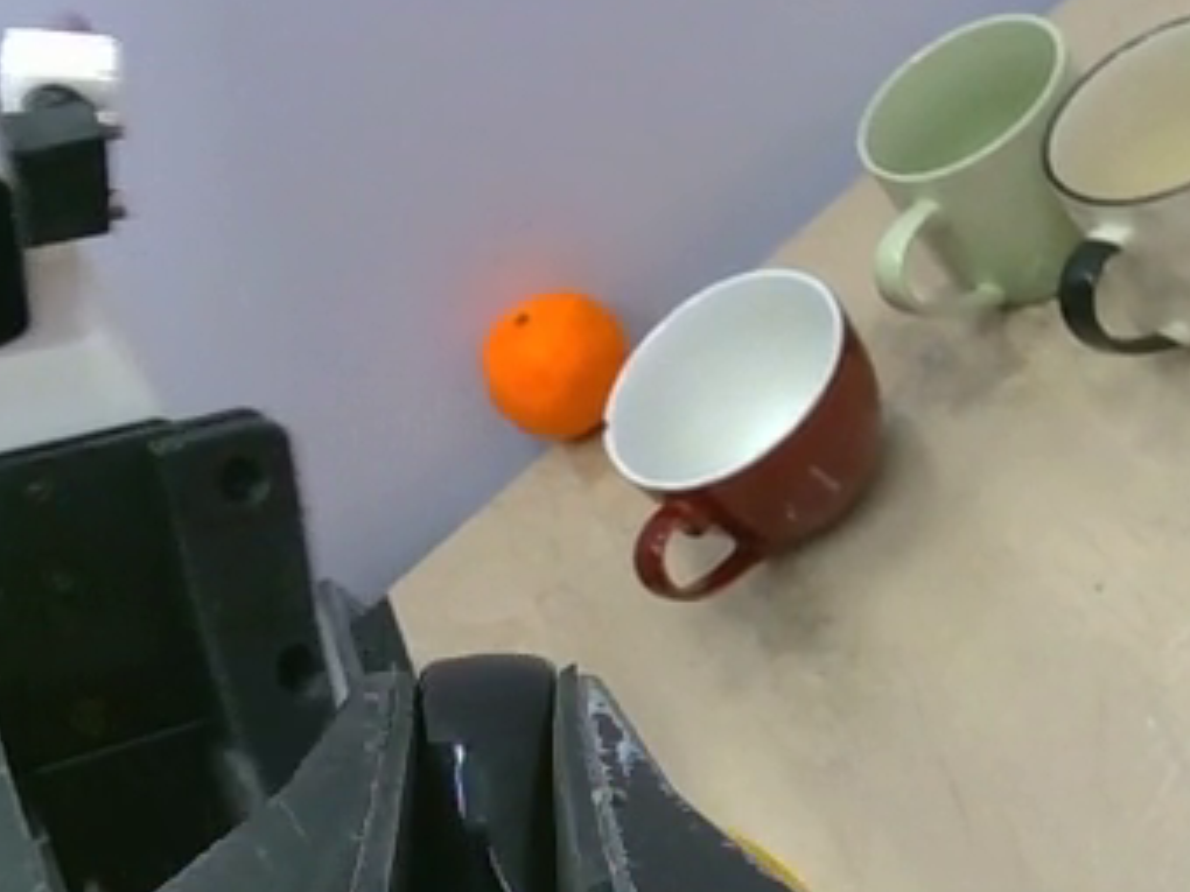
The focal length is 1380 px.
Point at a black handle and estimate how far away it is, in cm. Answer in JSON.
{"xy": [1079, 281], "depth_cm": 47.1}
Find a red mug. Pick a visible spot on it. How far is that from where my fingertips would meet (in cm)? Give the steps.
Where the fingertips would meet: at (490, 704), depth ≈ 14.9 cm
Red mug: at (743, 404), depth ≈ 60.6 cm
Ahead = object depth - fingertip depth = 60.6 - 14.9 = 45.7 cm
Right of the fingertips ≈ 10.7 cm
Down from the fingertips ≈ -7.7 cm
Straight-line distance = sqrt(ahead^2 + right^2 + down^2) = sqrt(45.7^2 + 10.7^2 + (-7.7)^2) = 47.6 cm
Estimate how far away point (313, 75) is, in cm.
64.0
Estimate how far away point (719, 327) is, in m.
0.596
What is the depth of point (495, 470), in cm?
78.4
